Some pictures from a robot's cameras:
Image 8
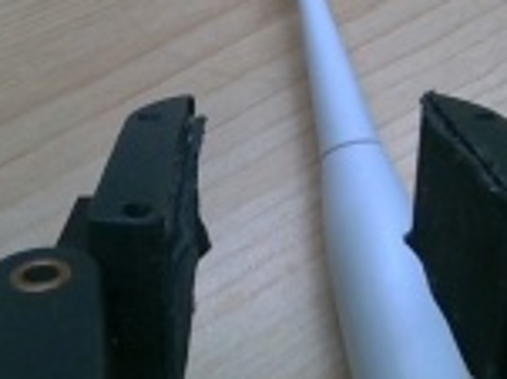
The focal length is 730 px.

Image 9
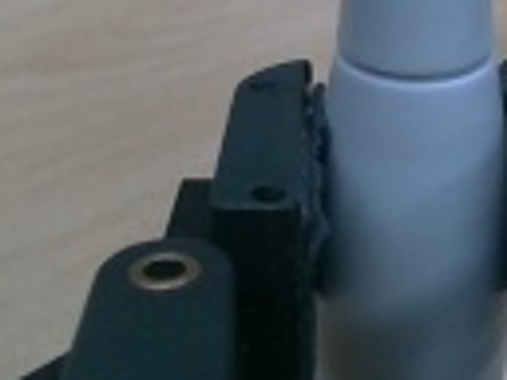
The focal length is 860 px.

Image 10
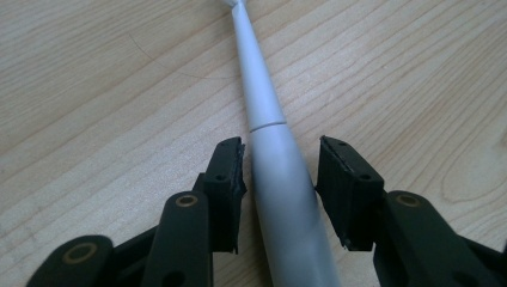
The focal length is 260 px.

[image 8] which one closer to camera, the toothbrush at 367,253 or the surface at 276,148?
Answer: toothbrush at 367,253
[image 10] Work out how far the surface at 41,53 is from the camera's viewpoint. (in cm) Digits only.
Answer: 11.9
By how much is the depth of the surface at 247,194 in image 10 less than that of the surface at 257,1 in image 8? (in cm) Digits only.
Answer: 10.7
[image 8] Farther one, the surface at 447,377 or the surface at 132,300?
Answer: surface at 447,377
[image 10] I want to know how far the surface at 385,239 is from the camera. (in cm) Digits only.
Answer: 6.6
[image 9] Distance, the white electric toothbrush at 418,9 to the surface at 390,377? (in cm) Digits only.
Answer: 4.1
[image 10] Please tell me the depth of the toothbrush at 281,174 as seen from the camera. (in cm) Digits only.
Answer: 8.7
